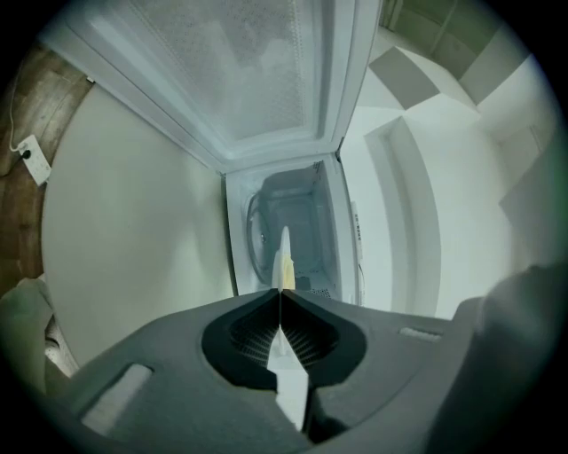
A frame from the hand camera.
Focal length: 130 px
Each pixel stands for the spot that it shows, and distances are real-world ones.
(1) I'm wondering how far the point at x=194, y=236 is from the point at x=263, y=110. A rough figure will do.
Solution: around 20 centimeters
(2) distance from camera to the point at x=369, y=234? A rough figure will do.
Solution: around 54 centimeters
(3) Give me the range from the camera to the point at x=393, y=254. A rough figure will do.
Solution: around 52 centimeters
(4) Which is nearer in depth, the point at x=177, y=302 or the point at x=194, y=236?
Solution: the point at x=177, y=302
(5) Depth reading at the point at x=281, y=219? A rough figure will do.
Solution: around 51 centimeters
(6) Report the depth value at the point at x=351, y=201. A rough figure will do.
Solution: around 23 centimeters
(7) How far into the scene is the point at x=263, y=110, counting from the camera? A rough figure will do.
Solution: around 14 centimeters
